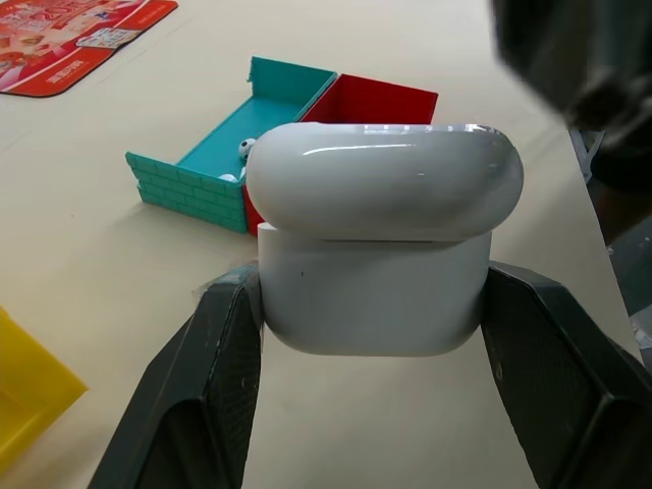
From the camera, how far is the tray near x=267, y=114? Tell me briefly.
Along the camera's viewing axis, the tray near x=267, y=114 is 12.4 inches out.
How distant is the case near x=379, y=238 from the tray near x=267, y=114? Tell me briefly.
As the crow flies, the tray near x=267, y=114 to the case near x=379, y=238 is 10.4 inches.
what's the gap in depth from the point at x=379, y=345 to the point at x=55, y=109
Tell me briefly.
The point at x=55, y=109 is farther from the camera than the point at x=379, y=345 by 9.5 inches.
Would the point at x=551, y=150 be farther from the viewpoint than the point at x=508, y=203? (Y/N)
Y
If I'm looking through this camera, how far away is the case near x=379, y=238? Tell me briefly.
From the lens, the case near x=379, y=238 is about 3.1 inches away.
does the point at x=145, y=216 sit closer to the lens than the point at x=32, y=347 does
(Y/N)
N
